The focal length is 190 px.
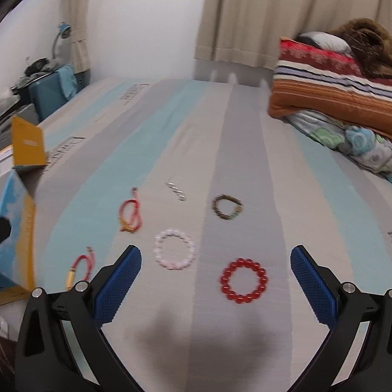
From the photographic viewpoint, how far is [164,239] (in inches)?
12.00

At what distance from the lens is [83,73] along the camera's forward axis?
0.98 meters

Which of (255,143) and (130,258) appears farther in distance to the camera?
(255,143)

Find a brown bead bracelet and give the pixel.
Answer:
(227, 206)

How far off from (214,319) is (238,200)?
0.780ft

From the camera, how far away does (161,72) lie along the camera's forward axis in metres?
1.01

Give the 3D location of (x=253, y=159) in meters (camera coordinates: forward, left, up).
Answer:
(0.496, -0.159, 0.104)

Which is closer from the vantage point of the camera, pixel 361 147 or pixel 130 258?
pixel 130 258

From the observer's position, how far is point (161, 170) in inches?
17.33

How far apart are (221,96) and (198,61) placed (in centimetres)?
37.3

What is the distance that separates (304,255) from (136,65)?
4.452ft

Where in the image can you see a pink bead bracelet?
[174,248]

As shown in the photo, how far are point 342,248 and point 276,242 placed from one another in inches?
6.35

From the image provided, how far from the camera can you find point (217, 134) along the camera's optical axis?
0.59 meters

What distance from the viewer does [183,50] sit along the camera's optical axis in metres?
0.89

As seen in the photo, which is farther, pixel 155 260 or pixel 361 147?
pixel 361 147

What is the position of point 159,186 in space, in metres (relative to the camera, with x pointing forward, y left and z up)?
(0.397, 0.079, 0.020)

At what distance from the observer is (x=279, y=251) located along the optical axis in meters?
0.29

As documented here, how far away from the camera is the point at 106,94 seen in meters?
0.88

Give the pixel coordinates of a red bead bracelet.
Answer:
[243,280]
